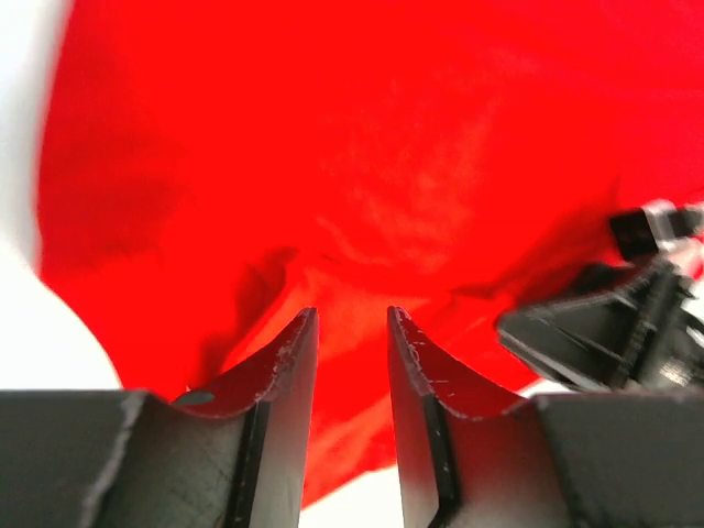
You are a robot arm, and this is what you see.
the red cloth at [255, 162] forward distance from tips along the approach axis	6.3 cm
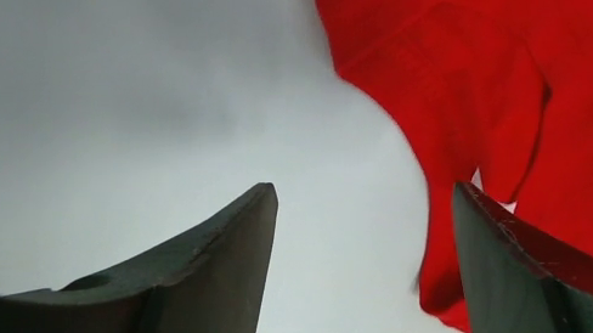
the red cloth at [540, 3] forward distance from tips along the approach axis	7.0 cm
